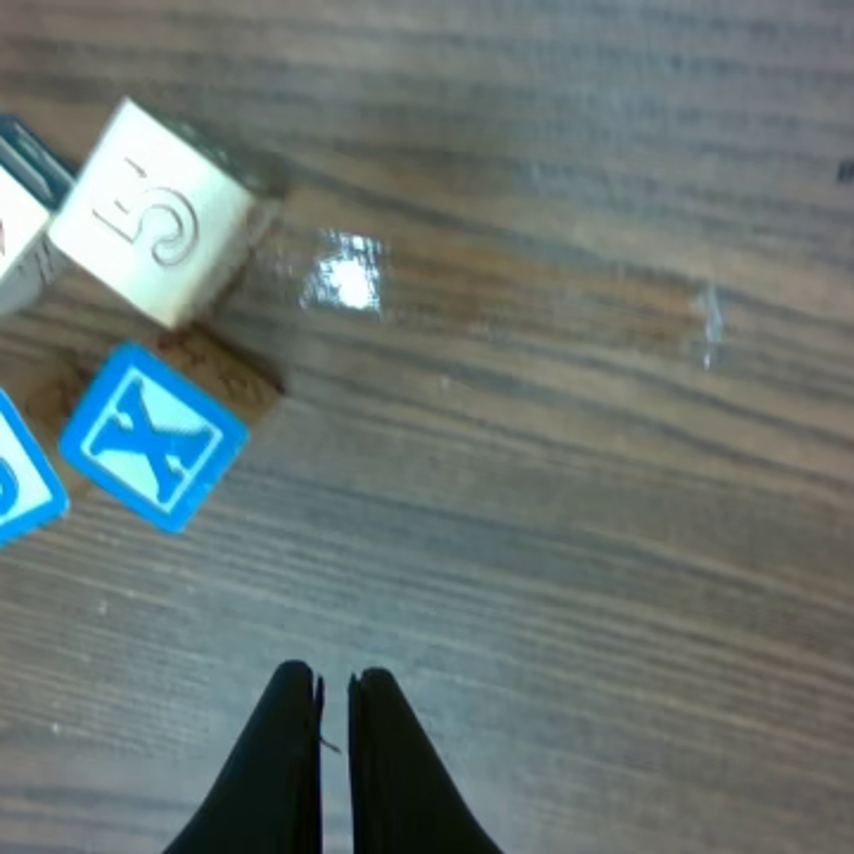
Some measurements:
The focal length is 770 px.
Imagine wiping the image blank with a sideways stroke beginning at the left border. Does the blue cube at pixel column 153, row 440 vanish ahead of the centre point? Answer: yes
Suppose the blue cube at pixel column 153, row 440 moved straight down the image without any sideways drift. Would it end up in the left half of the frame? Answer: yes
